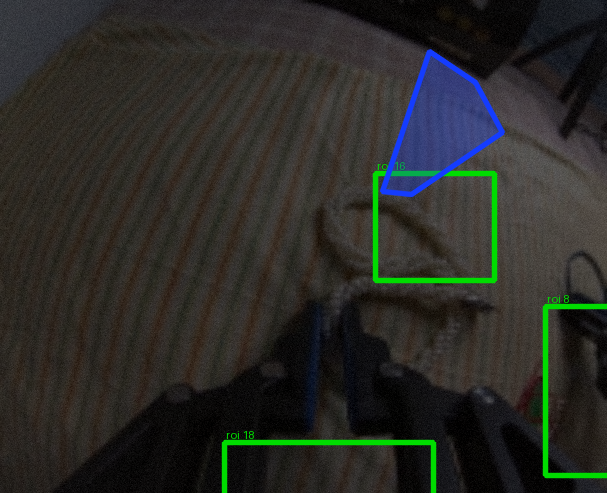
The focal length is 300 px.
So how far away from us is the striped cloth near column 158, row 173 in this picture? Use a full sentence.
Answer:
The scene depth at the striped cloth near column 158, row 173 is 133 mm.
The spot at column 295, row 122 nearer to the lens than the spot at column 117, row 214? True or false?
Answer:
false
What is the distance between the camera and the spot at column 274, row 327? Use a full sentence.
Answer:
The range from the camera to the spot at column 274, row 327 is 120 mm.
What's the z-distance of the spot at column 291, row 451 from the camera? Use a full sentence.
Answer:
From the viewpoint of this photo, the spot at column 291, row 451 is 103 mm away.
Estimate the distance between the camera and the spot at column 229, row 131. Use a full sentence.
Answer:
From the lens, the spot at column 229, row 131 is about 148 mm away.
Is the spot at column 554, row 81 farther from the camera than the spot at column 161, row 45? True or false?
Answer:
true
